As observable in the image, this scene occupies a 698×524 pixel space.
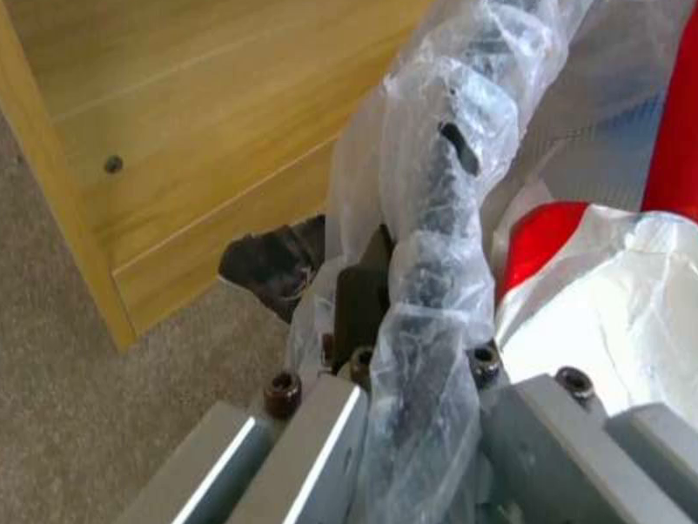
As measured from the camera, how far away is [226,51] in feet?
1.364

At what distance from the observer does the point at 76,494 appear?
0.324 metres

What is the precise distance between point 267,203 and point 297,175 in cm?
3.4

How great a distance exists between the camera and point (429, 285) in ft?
0.344

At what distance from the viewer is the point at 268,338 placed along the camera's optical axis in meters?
0.401

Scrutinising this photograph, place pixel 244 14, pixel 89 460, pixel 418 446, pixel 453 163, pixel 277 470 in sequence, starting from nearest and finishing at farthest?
pixel 277 470 → pixel 418 446 → pixel 453 163 → pixel 89 460 → pixel 244 14

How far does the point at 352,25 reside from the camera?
18.63 inches

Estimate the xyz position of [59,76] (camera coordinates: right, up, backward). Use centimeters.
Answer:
(-24.7, 11.9, -36.4)

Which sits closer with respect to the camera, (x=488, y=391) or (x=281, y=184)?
(x=488, y=391)

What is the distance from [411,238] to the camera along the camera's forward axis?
0.367 ft

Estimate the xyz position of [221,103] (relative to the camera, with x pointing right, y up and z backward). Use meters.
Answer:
(-0.116, 0.108, -0.388)

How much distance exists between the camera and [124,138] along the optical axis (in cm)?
35.2

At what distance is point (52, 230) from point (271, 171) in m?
0.218

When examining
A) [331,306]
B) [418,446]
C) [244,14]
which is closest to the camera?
[418,446]

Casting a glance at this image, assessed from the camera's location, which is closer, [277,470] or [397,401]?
[277,470]

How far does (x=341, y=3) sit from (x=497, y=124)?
0.413 m

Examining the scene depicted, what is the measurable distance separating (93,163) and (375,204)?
0.288m

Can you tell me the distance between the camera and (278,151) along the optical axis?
380 mm

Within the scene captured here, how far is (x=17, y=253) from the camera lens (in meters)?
0.388

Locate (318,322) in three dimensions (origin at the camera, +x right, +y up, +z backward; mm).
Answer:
(-10, -15, -146)

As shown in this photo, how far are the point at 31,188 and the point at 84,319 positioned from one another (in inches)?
4.91

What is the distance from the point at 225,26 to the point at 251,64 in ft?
0.157
